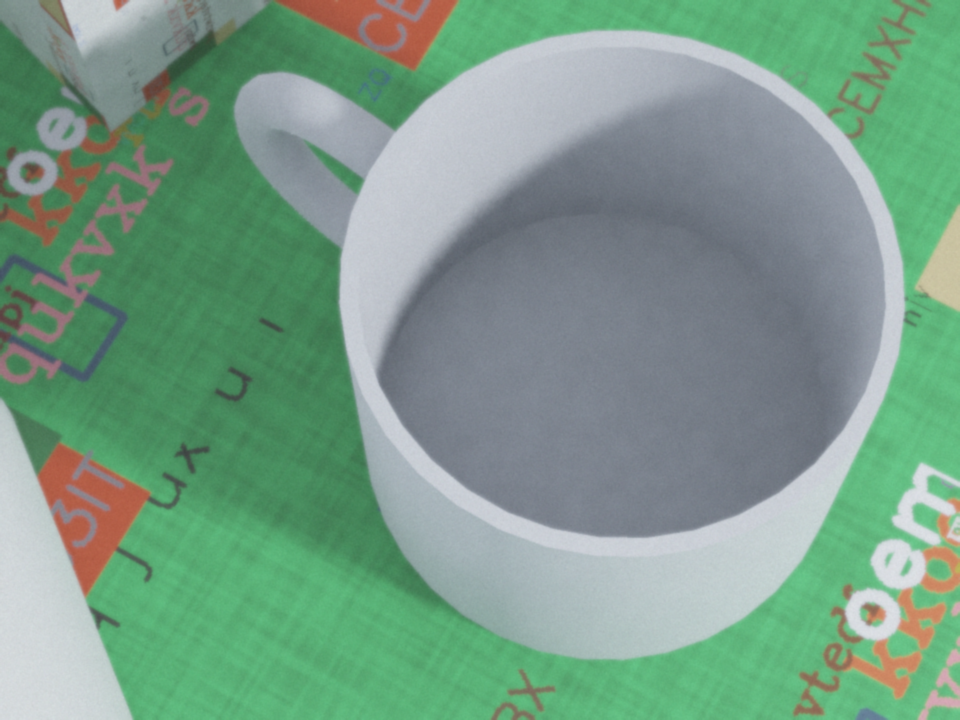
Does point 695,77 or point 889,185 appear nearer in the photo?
point 695,77

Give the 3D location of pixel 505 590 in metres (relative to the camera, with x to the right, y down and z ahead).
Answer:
(0.004, 0.040, 0.399)

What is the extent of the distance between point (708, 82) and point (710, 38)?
3.21 inches

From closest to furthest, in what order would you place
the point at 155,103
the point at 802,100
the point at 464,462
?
the point at 802,100 < the point at 464,462 < the point at 155,103

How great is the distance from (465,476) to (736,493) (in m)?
0.051

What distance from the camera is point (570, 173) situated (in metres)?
0.439

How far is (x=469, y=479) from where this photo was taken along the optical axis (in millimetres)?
440

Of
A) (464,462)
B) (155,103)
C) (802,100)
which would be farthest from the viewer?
(155,103)

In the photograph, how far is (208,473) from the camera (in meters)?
0.445

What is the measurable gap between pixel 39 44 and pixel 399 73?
7.2 centimetres

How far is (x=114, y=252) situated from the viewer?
1.511 ft

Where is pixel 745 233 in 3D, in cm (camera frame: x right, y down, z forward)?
(5.1, -2.4, 44.2)

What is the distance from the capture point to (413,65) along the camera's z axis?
1.554 ft

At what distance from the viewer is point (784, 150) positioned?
0.401 meters

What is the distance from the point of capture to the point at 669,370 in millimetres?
447

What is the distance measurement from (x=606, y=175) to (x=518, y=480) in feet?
0.198

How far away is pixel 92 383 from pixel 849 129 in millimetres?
159

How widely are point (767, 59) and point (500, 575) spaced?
0.140 metres

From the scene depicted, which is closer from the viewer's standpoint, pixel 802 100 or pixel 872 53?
pixel 802 100

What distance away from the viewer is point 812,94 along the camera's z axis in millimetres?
471

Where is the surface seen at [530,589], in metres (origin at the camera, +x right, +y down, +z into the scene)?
(0.009, 0.039, 0.392)

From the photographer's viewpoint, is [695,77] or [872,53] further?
[872,53]

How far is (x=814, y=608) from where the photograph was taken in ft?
1.429
